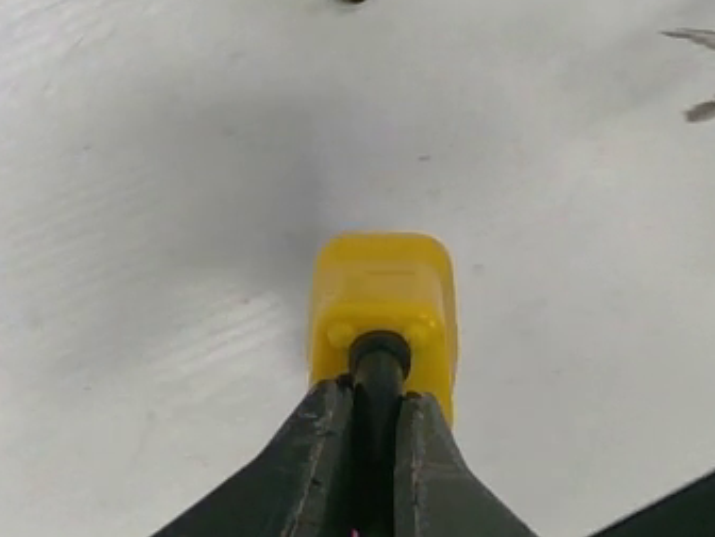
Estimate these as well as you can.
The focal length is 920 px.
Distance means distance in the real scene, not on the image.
How far is the spot at (541, 94) to the spot at (39, 356)?
Answer:
Roughly 0.160 metres.
Next: the spot at (488, 233) or the spot at (120, 20), which is closer to the camera?
Answer:
The spot at (120, 20).
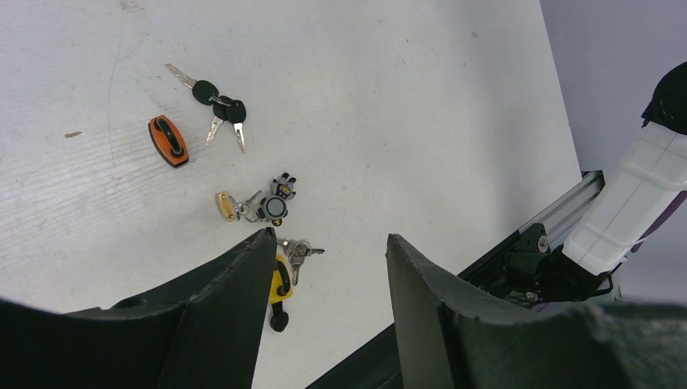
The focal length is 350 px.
How far is the spot at (445, 368) to the spot at (374, 25)?
Answer:
Roughly 0.459 metres.
Next: the spot at (385, 289) or the spot at (445, 368), which is closer to the camera?
Answer:
The spot at (445, 368).
